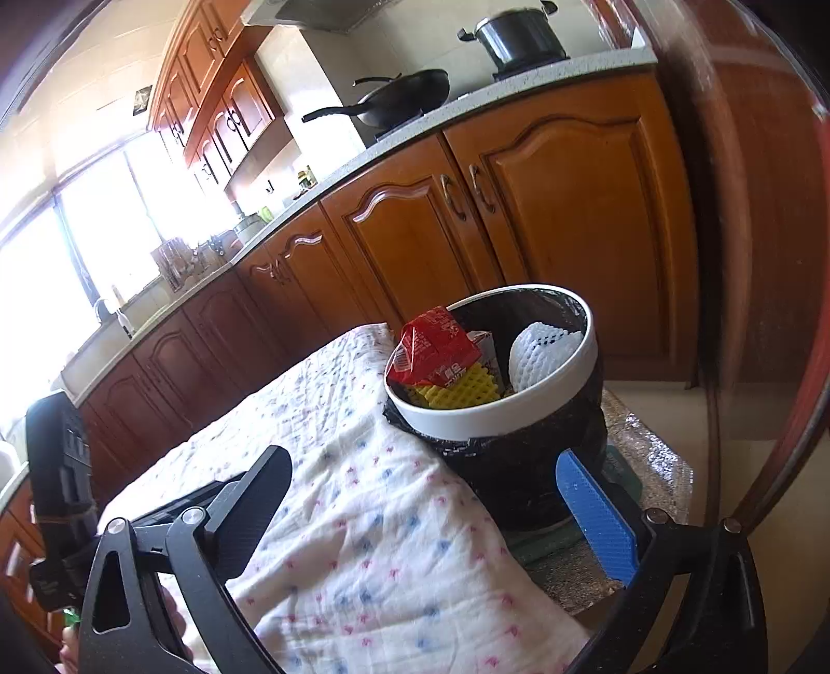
Side to side, the width of the red wrapper is about 0.07 m.
The range from the camera to the red wrapper is 0.27 m.
